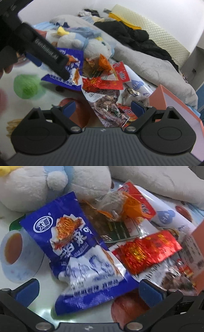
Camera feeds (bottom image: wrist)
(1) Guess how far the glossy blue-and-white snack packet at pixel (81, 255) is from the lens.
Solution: ~0.198 meters
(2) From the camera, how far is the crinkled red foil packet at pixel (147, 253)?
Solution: ~0.232 meters
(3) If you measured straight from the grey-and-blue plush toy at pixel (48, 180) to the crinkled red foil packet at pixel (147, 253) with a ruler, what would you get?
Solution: ~0.181 meters
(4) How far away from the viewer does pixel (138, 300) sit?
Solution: ~0.233 meters
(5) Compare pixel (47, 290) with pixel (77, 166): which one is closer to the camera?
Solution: Pixel (47, 290)
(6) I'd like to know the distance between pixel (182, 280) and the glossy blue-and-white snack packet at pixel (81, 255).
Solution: ~0.164 meters
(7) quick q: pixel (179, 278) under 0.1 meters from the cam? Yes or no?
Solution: No
